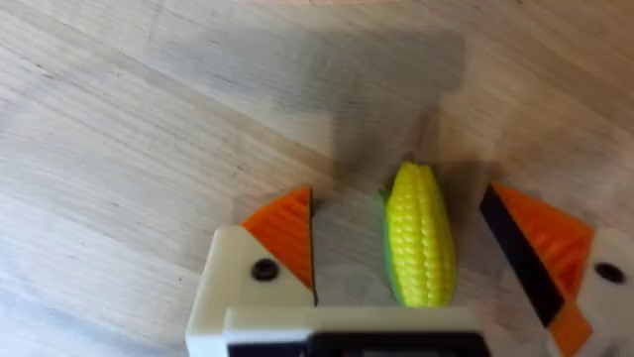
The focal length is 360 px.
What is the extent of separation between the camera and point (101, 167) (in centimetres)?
18.6

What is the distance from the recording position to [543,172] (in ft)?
0.688

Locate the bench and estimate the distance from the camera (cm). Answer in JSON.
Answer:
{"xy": [149, 118], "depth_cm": 18.3}

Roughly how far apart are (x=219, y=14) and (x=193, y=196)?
93mm

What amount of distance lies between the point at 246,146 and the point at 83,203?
0.090 metres

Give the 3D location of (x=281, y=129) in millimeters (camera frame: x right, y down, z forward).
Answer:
(-17, -28, 191)

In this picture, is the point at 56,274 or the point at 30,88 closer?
the point at 30,88

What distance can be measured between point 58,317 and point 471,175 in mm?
245

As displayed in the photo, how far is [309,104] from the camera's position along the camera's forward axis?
189 mm

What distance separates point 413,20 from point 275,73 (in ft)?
0.249

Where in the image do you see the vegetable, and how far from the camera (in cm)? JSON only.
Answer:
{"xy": [419, 238], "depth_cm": 18.0}

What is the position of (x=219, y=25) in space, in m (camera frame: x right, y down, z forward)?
(-0.047, -0.077, 0.177)

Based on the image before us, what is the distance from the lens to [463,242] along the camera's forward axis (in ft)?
0.703

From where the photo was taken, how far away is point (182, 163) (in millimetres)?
190

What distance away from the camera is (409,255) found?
0.183 m

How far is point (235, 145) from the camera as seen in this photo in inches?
7.49

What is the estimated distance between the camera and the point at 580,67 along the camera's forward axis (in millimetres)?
199

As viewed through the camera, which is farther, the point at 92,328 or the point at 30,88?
the point at 92,328
